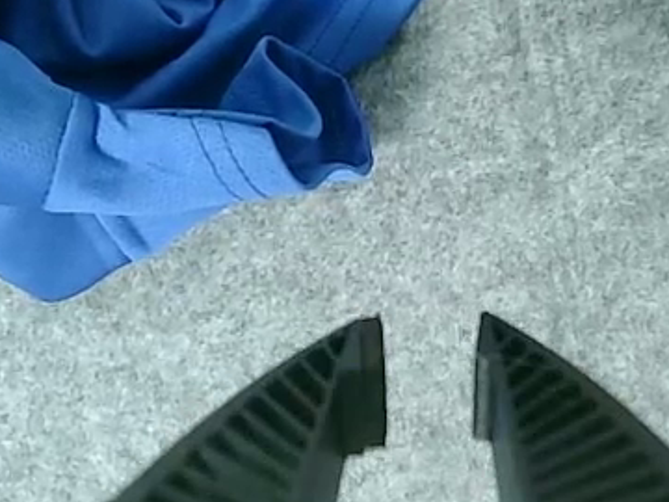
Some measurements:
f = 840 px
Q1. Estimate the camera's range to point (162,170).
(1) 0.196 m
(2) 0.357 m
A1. (1)

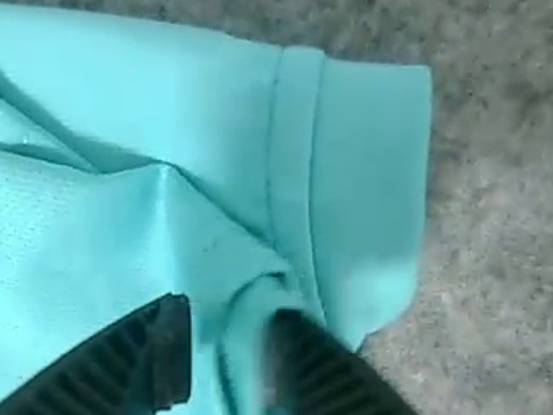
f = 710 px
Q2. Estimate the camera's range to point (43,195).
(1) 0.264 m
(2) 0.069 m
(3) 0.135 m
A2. (3)

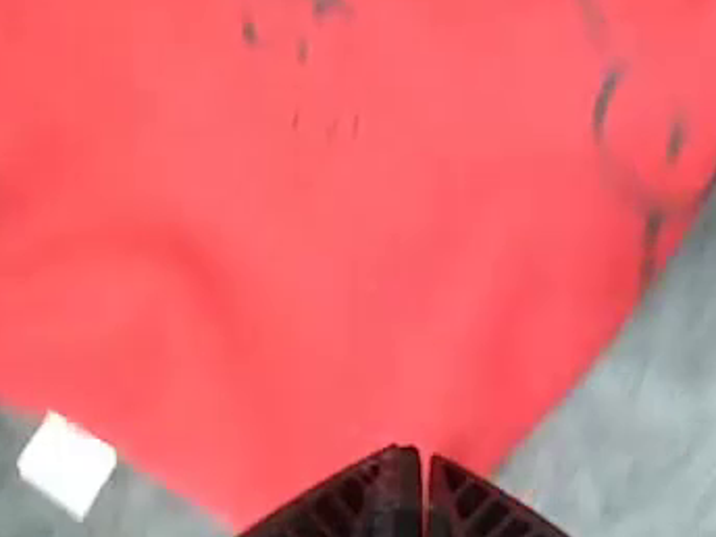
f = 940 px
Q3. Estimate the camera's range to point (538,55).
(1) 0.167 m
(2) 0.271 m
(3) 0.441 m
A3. (1)

